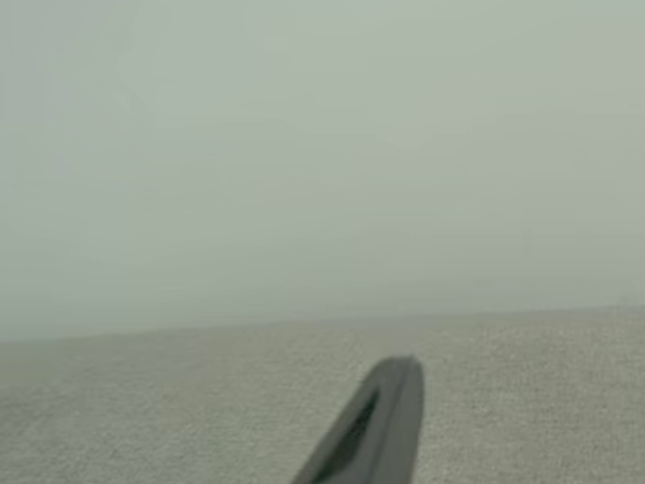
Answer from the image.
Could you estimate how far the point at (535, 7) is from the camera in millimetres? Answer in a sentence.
In camera coordinates, the point at (535, 7) has a depth of 597 mm.

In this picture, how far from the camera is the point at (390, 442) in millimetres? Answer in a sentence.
From the lens, the point at (390, 442) is about 92 mm away.

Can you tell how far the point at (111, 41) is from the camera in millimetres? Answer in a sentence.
Relative to the camera, the point at (111, 41) sits at a depth of 723 mm.

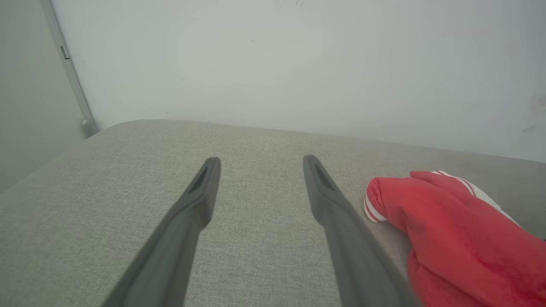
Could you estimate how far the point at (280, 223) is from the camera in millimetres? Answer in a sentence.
In camera coordinates, the point at (280, 223) has a depth of 237 mm.

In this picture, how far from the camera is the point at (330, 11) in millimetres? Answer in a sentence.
From the lens, the point at (330, 11) is about 491 mm away.

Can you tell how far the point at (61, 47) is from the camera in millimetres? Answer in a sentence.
Relative to the camera, the point at (61, 47) sits at a depth of 566 mm.

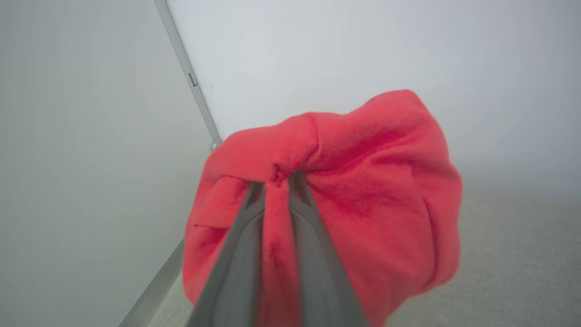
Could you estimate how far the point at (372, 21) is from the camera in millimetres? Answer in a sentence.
In camera coordinates, the point at (372, 21) has a depth of 397 mm.

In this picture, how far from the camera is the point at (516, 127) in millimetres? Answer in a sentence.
From the lens, the point at (516, 127) is about 400 mm away.

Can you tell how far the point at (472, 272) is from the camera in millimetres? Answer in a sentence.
Relative to the camera, the point at (472, 272) sits at a depth of 253 mm.

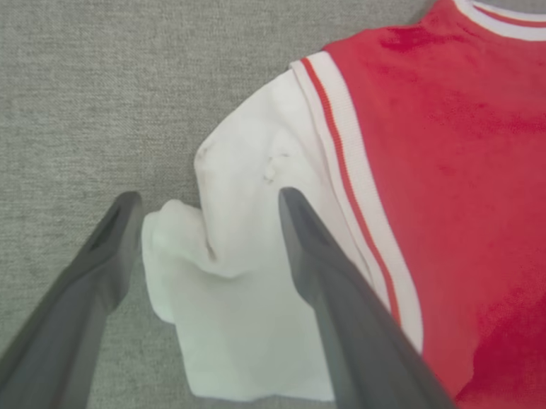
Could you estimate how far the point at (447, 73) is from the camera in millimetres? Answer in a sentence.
In camera coordinates, the point at (447, 73) has a depth of 170 mm.

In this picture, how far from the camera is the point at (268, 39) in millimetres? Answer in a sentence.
From the lens, the point at (268, 39) is about 148 mm away.

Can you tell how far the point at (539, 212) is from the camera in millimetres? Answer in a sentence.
Relative to the camera, the point at (539, 212) sits at a depth of 179 mm.

